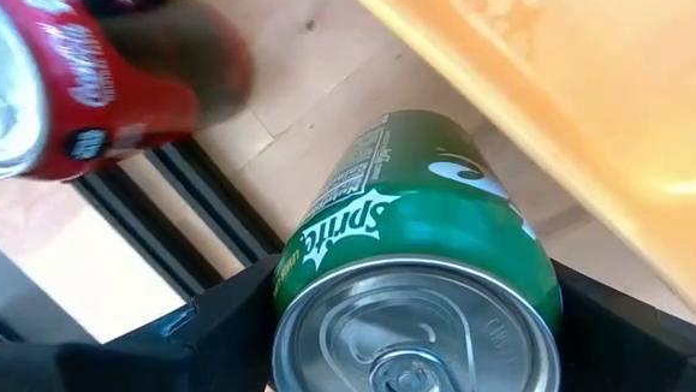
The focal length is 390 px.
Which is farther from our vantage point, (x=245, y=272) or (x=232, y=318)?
(x=245, y=272)

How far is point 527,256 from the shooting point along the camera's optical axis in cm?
7.6

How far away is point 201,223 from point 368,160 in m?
0.180

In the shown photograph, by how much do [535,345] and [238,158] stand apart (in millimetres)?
198

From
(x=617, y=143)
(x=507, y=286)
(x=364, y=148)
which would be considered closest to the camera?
(x=507, y=286)

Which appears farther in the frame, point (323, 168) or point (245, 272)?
point (323, 168)

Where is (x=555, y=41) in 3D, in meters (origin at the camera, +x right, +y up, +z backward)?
(0.096, 0.071, -0.178)

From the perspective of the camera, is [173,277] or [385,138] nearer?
[385,138]

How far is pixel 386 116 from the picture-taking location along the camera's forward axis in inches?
6.40

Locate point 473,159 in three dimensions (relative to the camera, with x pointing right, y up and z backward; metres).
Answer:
(0.036, 0.011, -0.113)

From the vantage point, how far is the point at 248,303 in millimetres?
81

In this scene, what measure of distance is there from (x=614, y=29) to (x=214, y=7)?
0.194 meters

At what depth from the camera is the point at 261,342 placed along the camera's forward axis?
8.7cm

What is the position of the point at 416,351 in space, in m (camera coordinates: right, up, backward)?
(0.013, -0.030, -0.074)

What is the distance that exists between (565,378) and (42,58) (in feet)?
0.496

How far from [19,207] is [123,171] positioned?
101mm

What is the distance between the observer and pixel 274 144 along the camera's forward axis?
0.227 m

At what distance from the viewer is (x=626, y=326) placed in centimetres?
6.4

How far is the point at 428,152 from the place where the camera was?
10.6cm

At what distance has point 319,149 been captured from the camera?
0.223 m

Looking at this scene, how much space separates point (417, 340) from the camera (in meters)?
0.075

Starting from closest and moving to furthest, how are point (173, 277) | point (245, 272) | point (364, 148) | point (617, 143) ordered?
1. point (245, 272)
2. point (364, 148)
3. point (617, 143)
4. point (173, 277)
